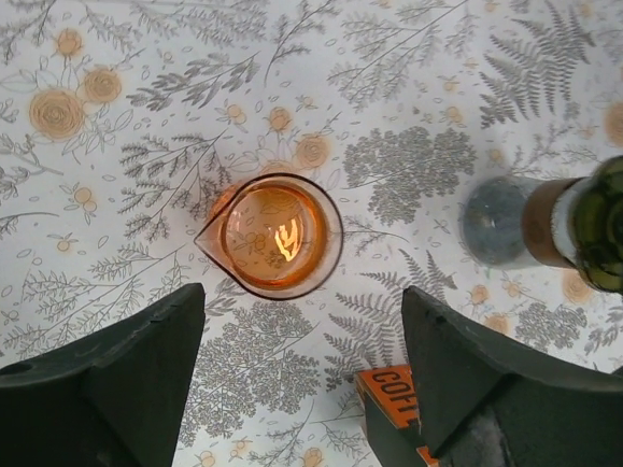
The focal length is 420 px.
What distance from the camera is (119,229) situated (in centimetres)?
33.6

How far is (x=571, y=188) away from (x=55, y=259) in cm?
38.8

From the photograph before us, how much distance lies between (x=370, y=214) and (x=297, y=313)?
0.363 feet

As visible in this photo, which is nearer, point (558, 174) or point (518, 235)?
point (518, 235)

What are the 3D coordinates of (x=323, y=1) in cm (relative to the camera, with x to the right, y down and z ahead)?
(1.0, -20.3, 36.8)

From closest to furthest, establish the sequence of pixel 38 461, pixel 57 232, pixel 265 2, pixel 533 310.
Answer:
pixel 38 461
pixel 57 232
pixel 265 2
pixel 533 310

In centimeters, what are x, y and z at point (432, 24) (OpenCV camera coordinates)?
(11.2, -19.4, 39.1)

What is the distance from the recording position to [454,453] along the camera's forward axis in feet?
0.315

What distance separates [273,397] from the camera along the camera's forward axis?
368 mm

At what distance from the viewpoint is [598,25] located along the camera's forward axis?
1.414 feet

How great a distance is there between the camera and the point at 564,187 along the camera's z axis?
0.304 metres

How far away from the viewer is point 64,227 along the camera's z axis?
32.7 centimetres

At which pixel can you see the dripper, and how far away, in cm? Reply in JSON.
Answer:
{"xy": [612, 222], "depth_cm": 27.0}

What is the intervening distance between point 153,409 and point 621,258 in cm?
28.8

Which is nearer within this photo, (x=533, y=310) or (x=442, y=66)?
(x=442, y=66)

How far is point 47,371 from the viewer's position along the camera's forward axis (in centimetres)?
7.0

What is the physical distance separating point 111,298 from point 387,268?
0.785 feet

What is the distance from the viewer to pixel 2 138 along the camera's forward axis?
1.036ft

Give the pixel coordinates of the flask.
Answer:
(279, 237)
